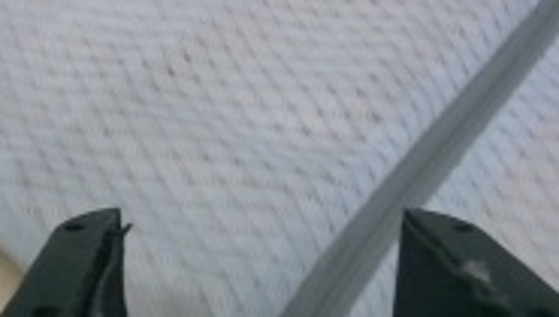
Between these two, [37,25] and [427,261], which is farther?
[37,25]

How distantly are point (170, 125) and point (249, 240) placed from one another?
3.7cm

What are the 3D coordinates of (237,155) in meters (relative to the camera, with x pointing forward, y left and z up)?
(0.162, 0.011, 0.001)

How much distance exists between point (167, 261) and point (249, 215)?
22 millimetres

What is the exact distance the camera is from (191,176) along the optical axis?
0.158 m

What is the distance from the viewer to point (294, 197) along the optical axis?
158 mm

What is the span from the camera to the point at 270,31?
186mm

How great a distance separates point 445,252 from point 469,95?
0.102 m

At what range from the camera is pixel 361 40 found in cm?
18.9

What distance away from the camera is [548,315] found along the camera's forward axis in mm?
74

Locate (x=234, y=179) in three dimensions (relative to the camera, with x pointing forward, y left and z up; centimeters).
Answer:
(15.9, 1.1, -0.5)

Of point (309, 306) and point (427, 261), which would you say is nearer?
point (427, 261)

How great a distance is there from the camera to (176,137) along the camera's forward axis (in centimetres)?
16.3

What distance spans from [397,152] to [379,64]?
1.12 inches

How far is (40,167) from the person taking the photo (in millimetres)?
154

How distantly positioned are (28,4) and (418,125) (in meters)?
0.111

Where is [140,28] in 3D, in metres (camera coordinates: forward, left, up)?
(0.181, 0.039, 0.036)

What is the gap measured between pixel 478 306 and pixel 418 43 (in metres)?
0.123

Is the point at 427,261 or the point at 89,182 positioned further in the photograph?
the point at 89,182

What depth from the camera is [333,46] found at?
7.33 inches

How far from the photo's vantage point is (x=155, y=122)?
165 mm
